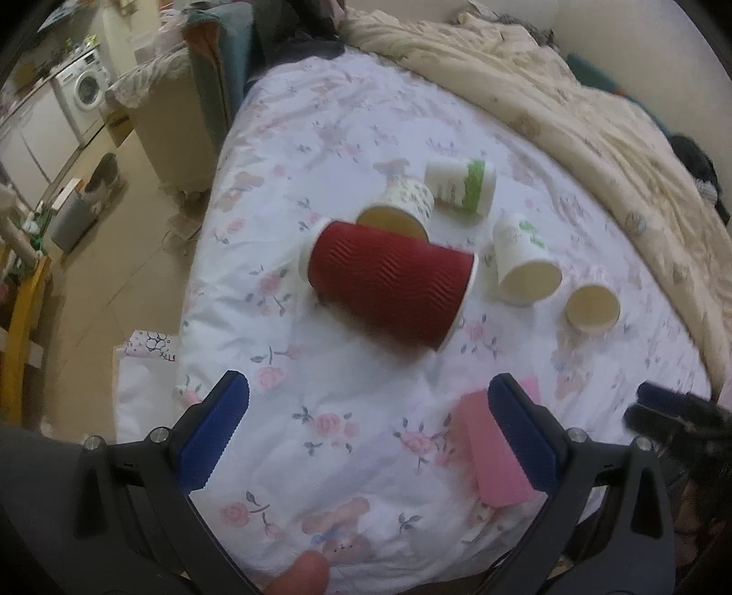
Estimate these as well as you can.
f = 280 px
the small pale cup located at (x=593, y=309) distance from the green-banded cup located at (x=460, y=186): 21.4 centimetres
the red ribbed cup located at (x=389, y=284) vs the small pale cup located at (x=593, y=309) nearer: the red ribbed cup
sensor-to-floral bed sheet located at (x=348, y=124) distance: 38.5 centimetres
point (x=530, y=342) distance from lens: 25.9 centimetres
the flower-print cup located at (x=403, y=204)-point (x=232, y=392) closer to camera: point (x=232, y=392)
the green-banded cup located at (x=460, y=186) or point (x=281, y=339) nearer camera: point (x=281, y=339)
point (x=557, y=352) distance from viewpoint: 25.4 centimetres
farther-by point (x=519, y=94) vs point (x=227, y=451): 25.9 centimetres
